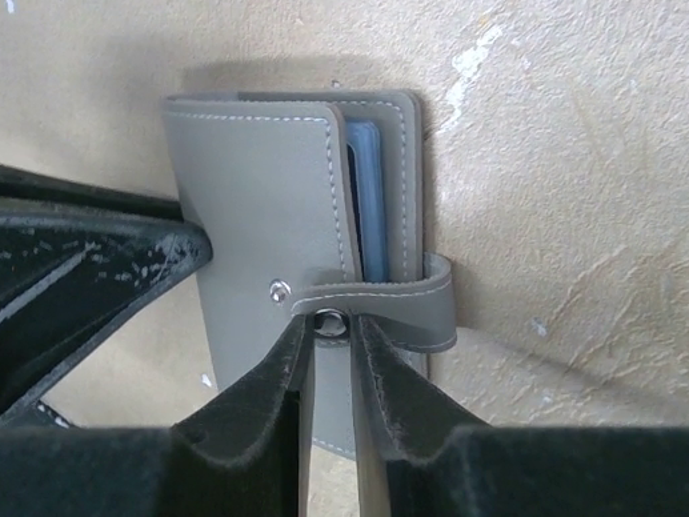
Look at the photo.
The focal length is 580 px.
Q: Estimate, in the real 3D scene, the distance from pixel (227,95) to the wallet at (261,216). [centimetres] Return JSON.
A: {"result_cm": 4.0}
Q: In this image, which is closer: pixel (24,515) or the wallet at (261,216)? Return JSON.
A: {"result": "pixel (24,515)"}
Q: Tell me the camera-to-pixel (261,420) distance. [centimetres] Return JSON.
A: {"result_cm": 8.0}
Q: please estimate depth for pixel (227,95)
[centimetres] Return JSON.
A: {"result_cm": 17.0}
